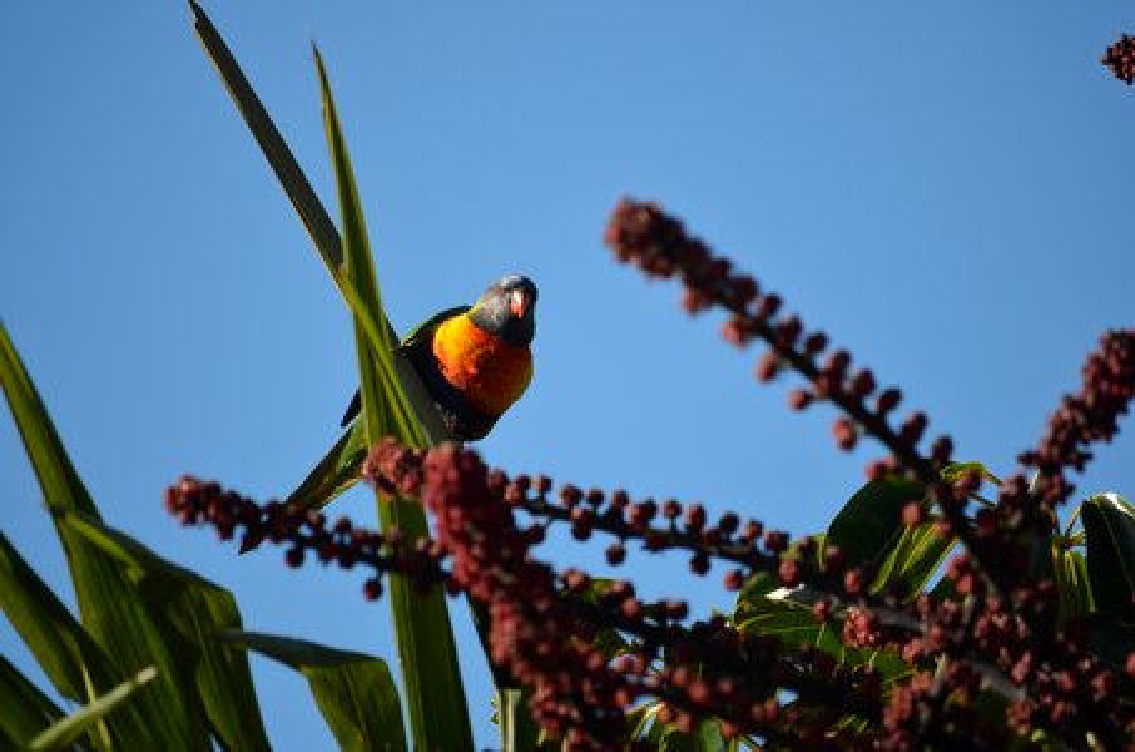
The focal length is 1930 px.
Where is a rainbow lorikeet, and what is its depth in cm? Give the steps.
Position in the image: (452, 377)
Endpoints: (299, 505), (534, 304)
Size in the image = √((534 − 299)² + (505 − 304)²) = 309 px
Actual size ≈ 19.0 cm
Distance = focal length × actual size ÷ size in the image = 1930 × 19.0 ÷ 309 = 118.7 cm
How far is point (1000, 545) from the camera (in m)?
0.577
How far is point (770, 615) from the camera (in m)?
0.721
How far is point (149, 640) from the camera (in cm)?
65.6
